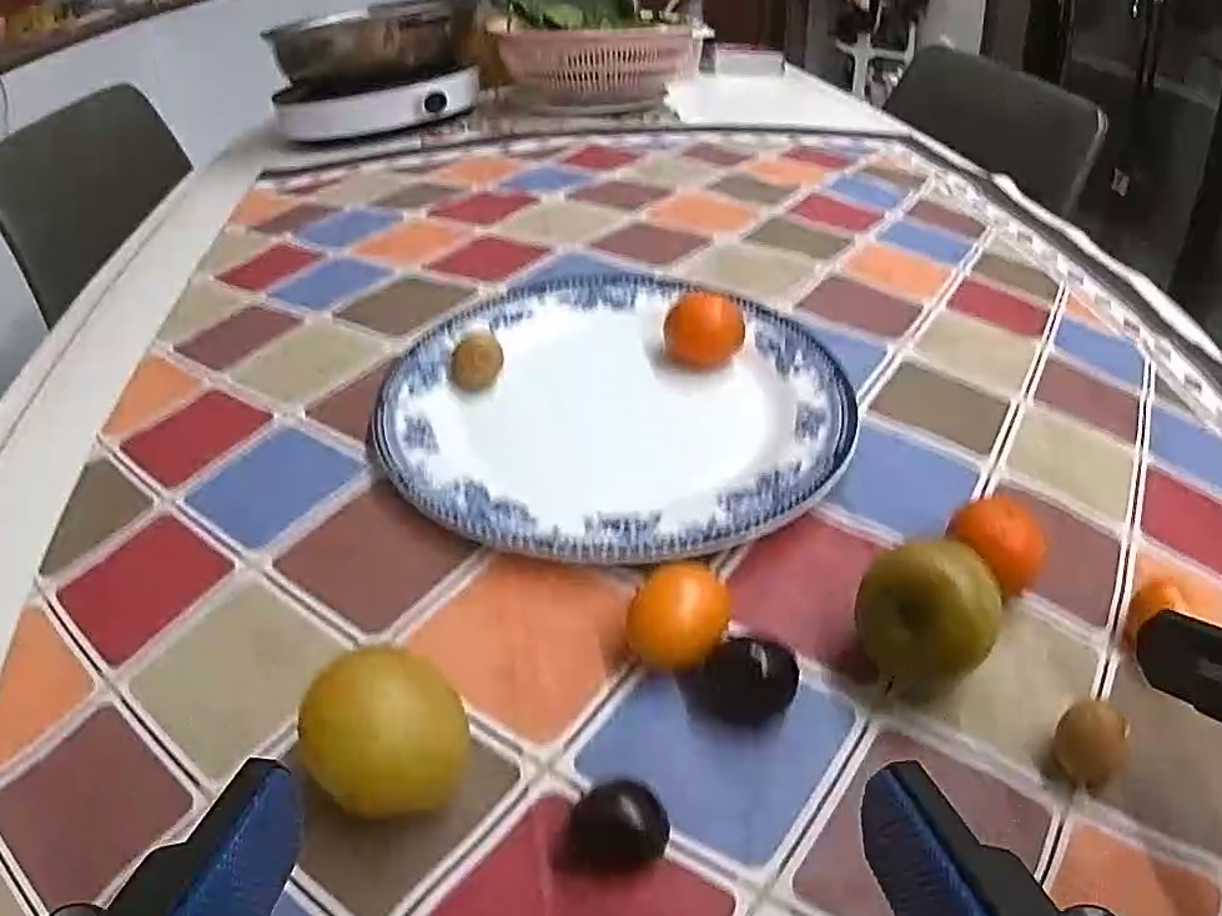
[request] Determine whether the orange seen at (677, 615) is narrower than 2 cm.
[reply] no
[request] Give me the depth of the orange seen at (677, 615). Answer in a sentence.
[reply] The camera is separated from the orange seen at (677, 615) by 24 cm.
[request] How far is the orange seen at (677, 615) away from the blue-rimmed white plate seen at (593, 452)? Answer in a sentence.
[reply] The distance separating the orange seen at (677, 615) and the blue-rimmed white plate seen at (593, 452) is roughly 12 cm.
